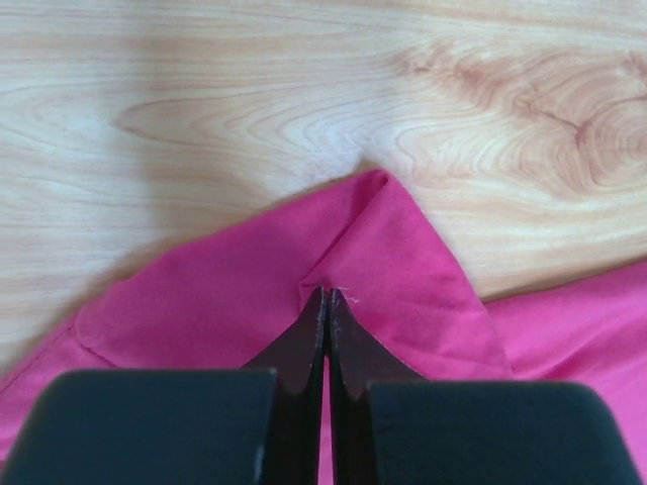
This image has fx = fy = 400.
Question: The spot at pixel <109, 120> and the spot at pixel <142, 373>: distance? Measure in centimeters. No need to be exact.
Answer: About 10 centimeters

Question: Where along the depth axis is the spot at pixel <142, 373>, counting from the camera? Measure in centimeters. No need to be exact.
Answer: About 3 centimeters

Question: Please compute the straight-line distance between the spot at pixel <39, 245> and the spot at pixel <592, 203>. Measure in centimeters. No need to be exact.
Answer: About 22 centimeters

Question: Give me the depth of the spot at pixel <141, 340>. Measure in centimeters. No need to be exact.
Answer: About 14 centimeters

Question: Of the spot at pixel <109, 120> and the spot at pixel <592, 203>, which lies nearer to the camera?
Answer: The spot at pixel <109, 120>

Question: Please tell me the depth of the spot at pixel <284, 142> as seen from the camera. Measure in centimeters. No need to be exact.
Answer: About 13 centimeters

